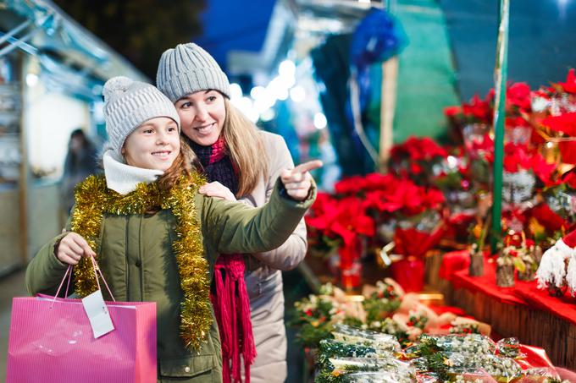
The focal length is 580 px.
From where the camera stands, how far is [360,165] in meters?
5.21

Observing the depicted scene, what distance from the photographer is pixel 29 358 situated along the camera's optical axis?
5.48ft

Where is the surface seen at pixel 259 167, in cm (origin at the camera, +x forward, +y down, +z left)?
(222, -9, 11)

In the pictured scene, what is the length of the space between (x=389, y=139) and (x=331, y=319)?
2.28 m

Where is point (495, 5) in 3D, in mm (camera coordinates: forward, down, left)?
(3590, -1161, -1290)

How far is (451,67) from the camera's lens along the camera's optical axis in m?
4.68

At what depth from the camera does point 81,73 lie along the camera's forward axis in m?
8.98

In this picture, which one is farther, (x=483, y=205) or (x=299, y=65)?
(x=299, y=65)

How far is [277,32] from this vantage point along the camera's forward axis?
434 inches

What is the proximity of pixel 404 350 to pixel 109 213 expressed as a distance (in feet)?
3.76

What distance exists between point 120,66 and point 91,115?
2.09m

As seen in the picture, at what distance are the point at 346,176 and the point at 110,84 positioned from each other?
11.5 feet

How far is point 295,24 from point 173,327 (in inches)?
248

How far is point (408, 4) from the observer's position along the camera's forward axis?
466 centimetres

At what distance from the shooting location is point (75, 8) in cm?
1609

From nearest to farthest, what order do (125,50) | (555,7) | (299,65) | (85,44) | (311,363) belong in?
(311,363) → (555,7) → (85,44) → (299,65) → (125,50)

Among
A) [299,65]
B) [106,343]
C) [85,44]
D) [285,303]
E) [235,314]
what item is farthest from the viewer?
[299,65]

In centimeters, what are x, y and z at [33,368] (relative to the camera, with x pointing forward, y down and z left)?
(167, 51, 74)

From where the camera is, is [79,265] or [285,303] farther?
[285,303]

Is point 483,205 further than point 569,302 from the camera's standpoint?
Yes

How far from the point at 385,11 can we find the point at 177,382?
3586mm

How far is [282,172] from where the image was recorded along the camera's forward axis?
1.55 metres

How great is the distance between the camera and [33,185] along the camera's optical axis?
27.2ft
